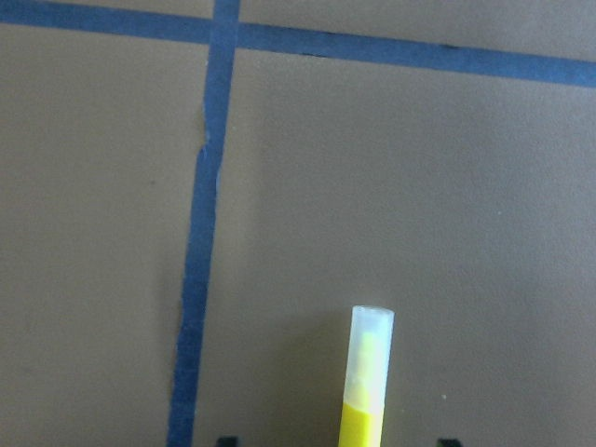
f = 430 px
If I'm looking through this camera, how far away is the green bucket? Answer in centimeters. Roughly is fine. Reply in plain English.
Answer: I'd need a view that shows the green bucket, and this one doesn't.
How far is point 280,179 away from point 423,172? Answer in centimeters. Roughly is fine. Reply in plain English.
Answer: That's roughly 6 cm.
Find a yellow pen. Give the pixel, then the depth in centimeters.
Answer: 365,373, 16 cm
